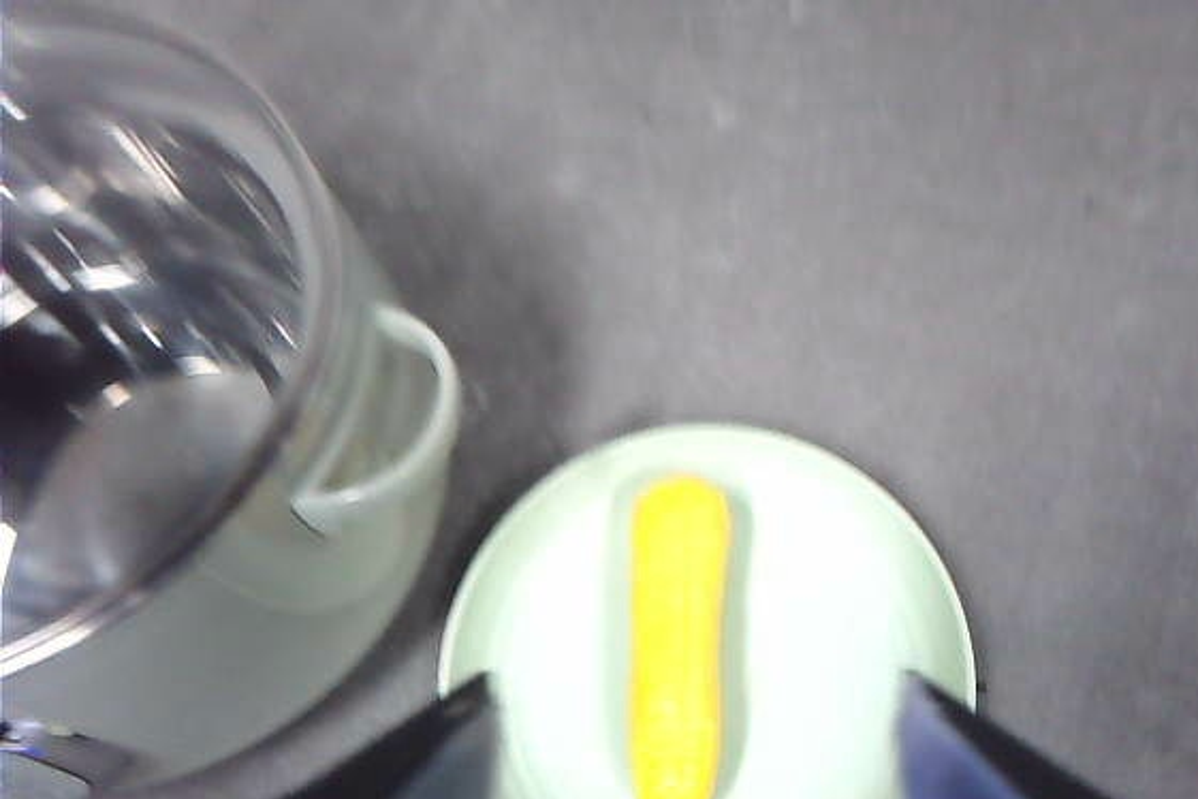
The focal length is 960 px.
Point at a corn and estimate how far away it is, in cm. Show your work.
Location: (680, 528)
Edges: (633, 655), (718, 656)
Span in pixels = √((718 − 633)² + (656 − 655)²) = 85 px
True span ≈ 3.2 cm
Distance from the camera = focal length × true span ÷ span in pixels = 960 × 3.2 ÷ 85 = 36.1 cm
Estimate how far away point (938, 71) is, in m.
0.513
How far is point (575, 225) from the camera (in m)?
0.482
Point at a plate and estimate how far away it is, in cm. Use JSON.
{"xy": [842, 599], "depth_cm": 39.0}
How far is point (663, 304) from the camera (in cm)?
46.0
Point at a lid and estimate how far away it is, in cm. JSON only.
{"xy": [163, 212], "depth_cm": 38.3}
